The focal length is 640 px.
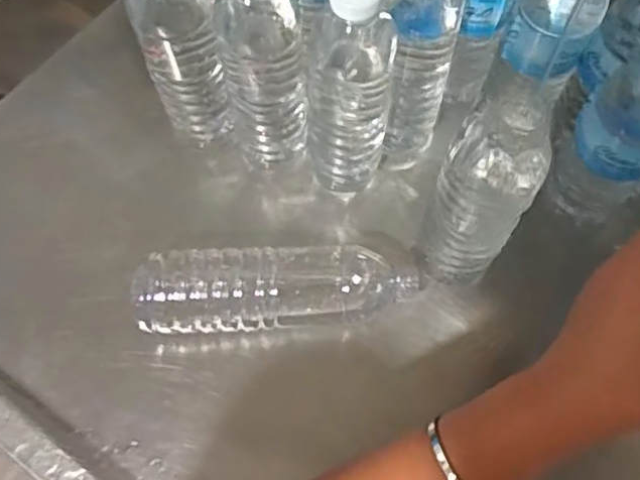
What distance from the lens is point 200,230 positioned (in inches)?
21.40

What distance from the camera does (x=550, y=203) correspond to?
1.731 feet

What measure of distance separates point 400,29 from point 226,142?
19.9 centimetres

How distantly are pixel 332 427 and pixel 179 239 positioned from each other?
197 millimetres

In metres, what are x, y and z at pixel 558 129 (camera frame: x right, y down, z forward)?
(0.192, -0.089, 0.501)

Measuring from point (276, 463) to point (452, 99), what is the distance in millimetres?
333

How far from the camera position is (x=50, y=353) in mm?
509

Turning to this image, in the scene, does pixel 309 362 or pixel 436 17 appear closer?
pixel 436 17

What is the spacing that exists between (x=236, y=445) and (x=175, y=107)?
260 millimetres

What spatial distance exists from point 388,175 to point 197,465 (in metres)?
0.272

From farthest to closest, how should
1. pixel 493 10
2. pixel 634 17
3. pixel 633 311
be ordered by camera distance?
pixel 493 10 → pixel 634 17 → pixel 633 311

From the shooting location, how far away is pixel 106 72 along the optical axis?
54.8 cm

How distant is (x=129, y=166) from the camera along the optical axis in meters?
0.558

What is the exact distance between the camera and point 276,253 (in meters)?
0.500

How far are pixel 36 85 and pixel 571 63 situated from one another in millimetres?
440

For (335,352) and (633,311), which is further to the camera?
(335,352)

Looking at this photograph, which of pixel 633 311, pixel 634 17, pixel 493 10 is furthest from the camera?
pixel 493 10

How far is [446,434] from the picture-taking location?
338mm

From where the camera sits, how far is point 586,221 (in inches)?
20.61

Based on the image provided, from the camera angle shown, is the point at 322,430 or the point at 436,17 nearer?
the point at 436,17

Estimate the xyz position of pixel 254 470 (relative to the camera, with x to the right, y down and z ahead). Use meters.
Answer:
(-0.046, 0.162, 0.471)

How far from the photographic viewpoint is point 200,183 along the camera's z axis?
549 mm

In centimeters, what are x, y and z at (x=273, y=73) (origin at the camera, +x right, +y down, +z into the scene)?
(-3.3, -11.9, 44.6)
